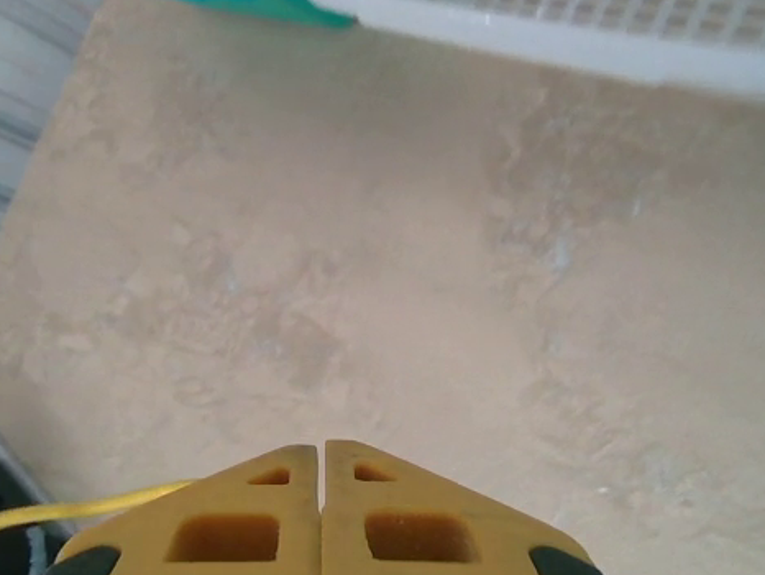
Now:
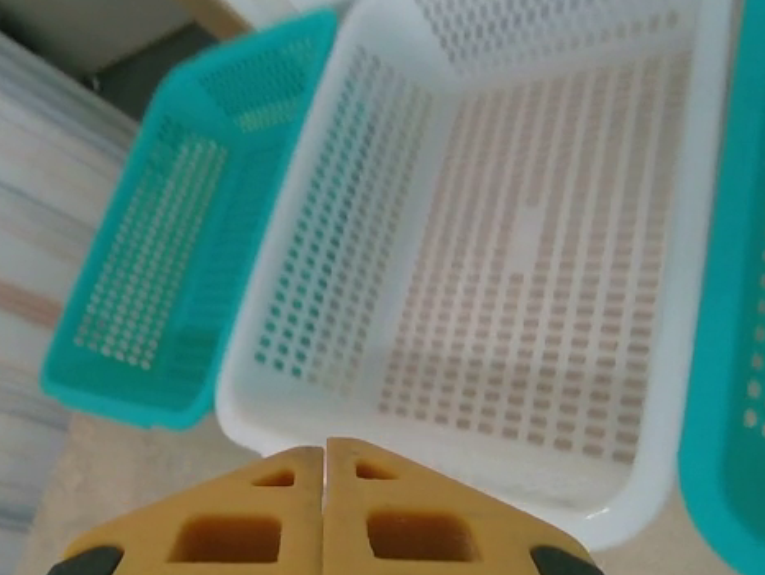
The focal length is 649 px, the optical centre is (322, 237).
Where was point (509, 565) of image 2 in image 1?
on the gripper
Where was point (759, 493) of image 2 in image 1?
out of view
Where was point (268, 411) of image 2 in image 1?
out of view
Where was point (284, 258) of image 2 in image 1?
out of view
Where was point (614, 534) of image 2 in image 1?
out of view
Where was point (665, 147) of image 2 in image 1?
out of view
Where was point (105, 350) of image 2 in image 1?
out of view
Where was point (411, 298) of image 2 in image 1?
out of view
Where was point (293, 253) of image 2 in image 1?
out of view
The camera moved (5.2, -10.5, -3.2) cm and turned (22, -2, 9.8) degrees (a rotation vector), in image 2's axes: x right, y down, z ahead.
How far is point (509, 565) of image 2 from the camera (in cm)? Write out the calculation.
In image 1: it moves with the camera, so can't triangulate
Depth ≈ 6.1 cm
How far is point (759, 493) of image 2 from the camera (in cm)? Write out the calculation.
In image 1: out of view, so can't triangulate
Depth ≈ 21.9 cm
